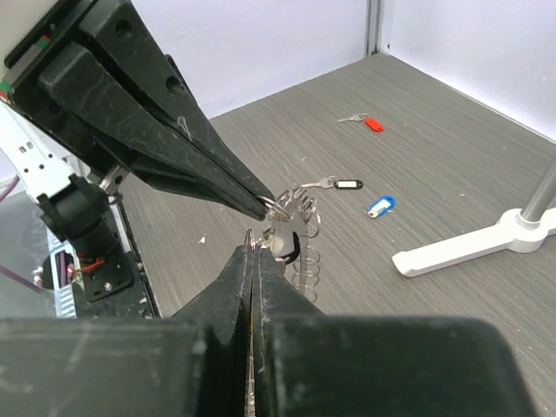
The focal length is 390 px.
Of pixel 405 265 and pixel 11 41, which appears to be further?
pixel 405 265

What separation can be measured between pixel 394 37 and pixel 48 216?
85.5 cm

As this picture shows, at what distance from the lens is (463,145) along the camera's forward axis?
699 mm

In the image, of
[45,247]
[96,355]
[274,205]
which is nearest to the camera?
[96,355]

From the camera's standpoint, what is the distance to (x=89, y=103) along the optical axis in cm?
15.4

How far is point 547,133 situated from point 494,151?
0.345 feet

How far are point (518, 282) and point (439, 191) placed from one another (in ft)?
0.592

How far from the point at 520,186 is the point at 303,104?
0.439 meters

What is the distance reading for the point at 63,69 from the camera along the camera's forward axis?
0.475 ft

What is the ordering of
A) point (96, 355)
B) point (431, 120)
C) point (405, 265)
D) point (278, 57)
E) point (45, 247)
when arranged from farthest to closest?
point (278, 57) > point (431, 120) > point (45, 247) > point (405, 265) > point (96, 355)

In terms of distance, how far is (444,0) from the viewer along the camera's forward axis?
0.779m

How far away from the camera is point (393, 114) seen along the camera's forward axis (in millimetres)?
784

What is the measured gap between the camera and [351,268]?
1.799 ft

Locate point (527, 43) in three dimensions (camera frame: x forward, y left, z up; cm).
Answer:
(66.9, -42.2, 27.9)

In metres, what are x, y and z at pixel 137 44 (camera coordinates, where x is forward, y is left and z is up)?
(0.160, 0.060, 0.070)

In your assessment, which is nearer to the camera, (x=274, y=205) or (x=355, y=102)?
(x=274, y=205)

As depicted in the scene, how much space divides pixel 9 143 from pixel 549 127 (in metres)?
0.839

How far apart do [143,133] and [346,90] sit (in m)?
0.758

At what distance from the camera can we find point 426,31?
0.850 metres

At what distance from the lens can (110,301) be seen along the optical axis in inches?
21.65

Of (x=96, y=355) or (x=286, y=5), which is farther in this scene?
(x=286, y=5)

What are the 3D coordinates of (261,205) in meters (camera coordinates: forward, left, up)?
(0.206, 0.009, 0.002)

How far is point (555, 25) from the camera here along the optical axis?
62.3cm
